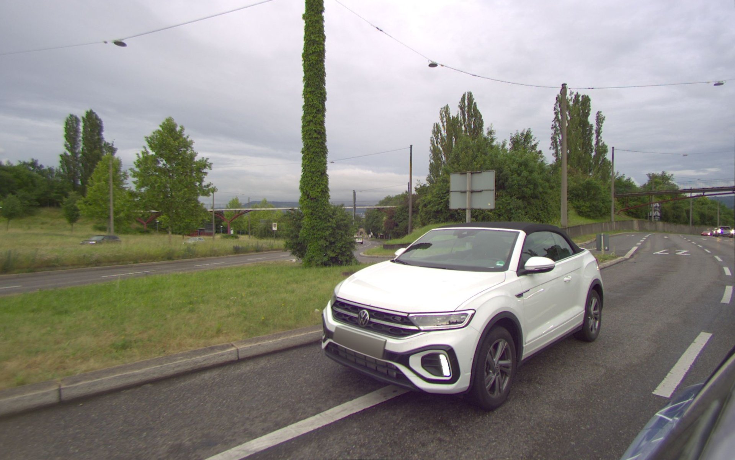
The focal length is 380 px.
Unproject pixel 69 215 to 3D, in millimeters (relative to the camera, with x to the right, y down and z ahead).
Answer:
(-51388, -1736, 66679)

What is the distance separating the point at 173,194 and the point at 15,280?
14424mm

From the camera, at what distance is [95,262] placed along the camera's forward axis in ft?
66.4

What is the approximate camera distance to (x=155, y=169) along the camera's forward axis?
3166cm

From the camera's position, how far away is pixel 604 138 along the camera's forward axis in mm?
75882

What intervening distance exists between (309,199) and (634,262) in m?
13.0

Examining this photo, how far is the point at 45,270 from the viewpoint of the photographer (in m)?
17.5

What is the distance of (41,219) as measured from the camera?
73.1 metres

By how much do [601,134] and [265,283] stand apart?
8561 centimetres

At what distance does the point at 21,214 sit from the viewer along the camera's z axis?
7078 centimetres

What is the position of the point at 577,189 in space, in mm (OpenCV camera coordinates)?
(27171, -4348, 47972)

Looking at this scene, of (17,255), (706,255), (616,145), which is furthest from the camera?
(616,145)

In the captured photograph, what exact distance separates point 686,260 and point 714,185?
198 feet

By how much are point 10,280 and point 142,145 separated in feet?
62.2

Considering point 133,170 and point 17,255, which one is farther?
point 133,170

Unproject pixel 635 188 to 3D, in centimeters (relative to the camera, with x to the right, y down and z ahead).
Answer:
(5532, -735, 7714)

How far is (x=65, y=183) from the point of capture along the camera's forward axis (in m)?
79.8

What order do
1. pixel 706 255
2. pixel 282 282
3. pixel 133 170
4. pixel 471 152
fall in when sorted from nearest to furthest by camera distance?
1. pixel 282 282
2. pixel 706 255
3. pixel 133 170
4. pixel 471 152

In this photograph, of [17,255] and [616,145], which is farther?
[616,145]

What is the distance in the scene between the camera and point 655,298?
7.61 meters

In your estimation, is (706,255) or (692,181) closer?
(706,255)

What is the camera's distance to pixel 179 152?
31.0 m

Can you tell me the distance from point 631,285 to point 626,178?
279 ft
